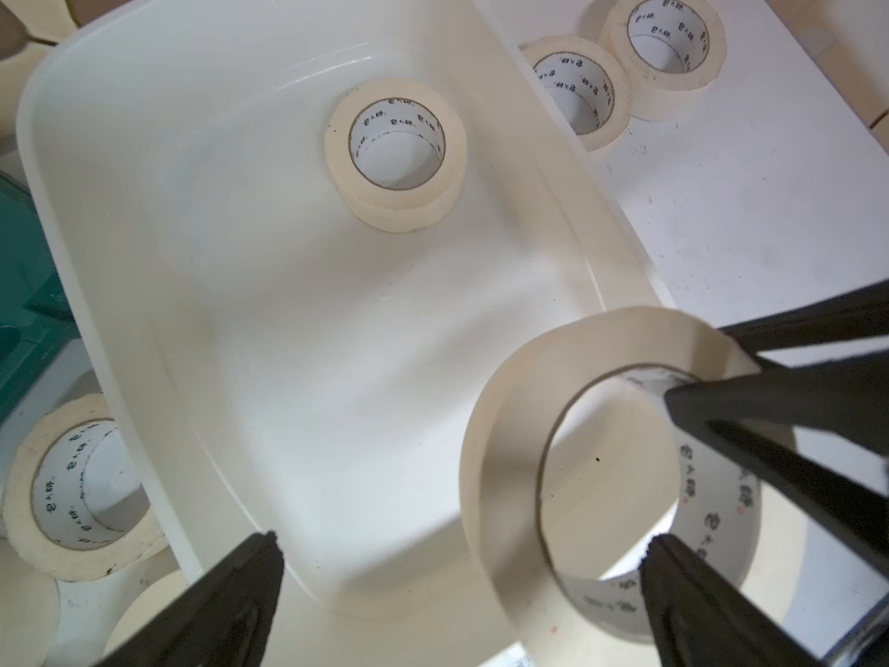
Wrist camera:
Query: I want to know how far the cream masking-tape roll near (395, 133) is from the camera.
Result: 35.5cm
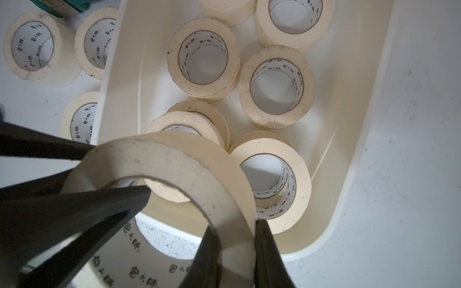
Query: I want to know how far the roll near (281, 58) is from the camera.
Result: 24.9cm
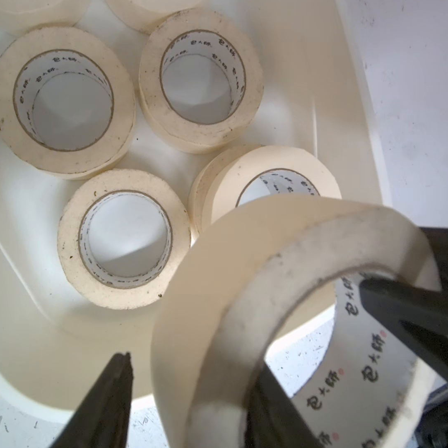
Query: I want to know how far the art tape roll near (200, 32) is from the camera.
Result: 25.3cm
